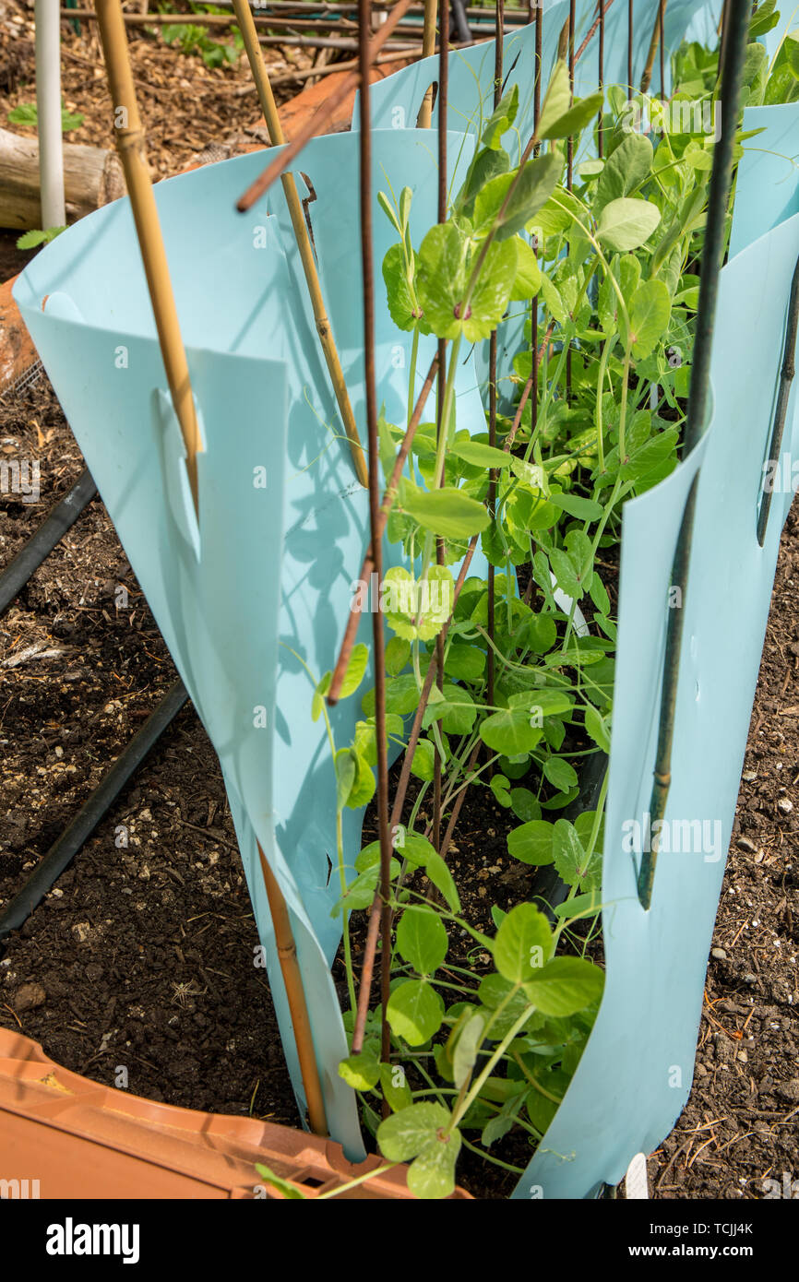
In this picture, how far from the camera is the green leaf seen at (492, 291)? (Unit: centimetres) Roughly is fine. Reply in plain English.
About 69 cm.
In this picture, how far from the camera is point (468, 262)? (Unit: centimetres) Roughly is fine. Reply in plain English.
About 71 cm.
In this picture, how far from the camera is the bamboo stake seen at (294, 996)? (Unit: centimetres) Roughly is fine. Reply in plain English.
About 74 cm.
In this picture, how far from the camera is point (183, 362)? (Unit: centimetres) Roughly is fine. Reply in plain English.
About 59 cm.
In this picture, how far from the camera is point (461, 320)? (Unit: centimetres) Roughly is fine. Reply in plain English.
About 70 cm.
